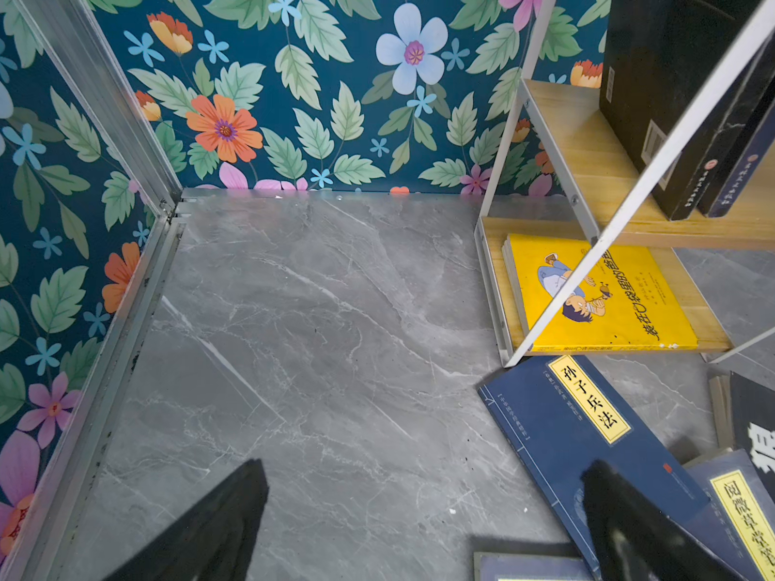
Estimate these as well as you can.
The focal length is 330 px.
- Determine the lateral and vertical displacement of the end effector required to align it with the black book at pixel (x=669, y=39) in the tool frame.
- Right 14.4cm, then up 12.7cm.
- In this picture, the yellow label at pixel (x=595, y=404) is left of the gripper or right?
- Right.
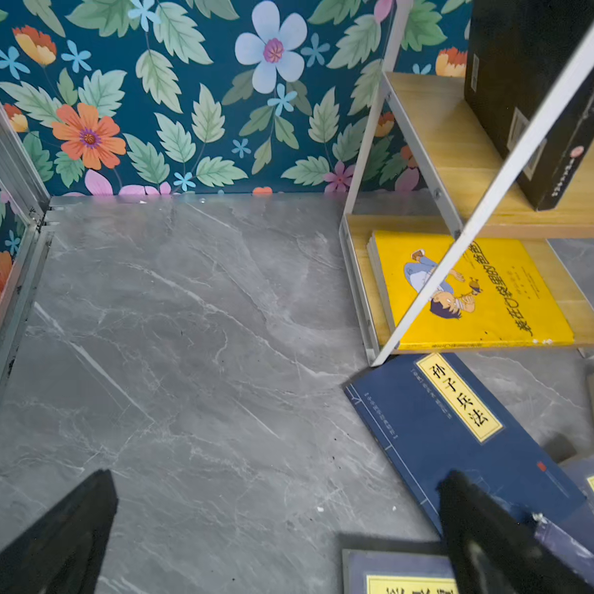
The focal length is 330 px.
- Determine the lateral and vertical displacement of the end effector required to align it with the black book at pixel (x=524, y=33) in the tool frame.
- Right 14.7cm, then up 13.1cm.
- In this picture, the yellow label at pixel (x=435, y=368) is left of the gripper or right?
- Right.
